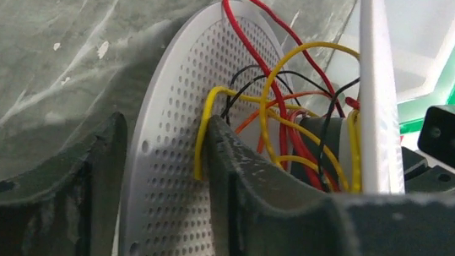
How far away from the fingertips is the perforated disc @ 165,214 (centimetres)? Leave out the unit. 3.6
